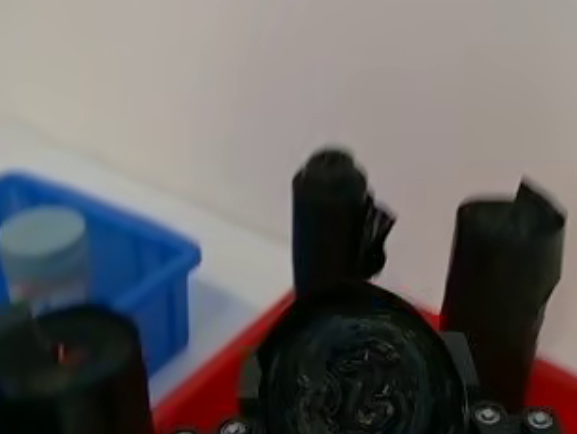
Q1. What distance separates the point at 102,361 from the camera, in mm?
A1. It's about 245 millimetres away.

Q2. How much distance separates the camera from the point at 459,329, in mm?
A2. That's 337 millimetres.

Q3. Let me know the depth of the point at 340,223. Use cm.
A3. It's roughly 35.6 centimetres from the lens.

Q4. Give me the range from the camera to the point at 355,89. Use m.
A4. The camera is 0.489 metres from the point at 355,89.

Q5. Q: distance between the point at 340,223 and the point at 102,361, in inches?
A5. Close to 5.7 inches.

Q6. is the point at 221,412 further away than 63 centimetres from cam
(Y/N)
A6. N.

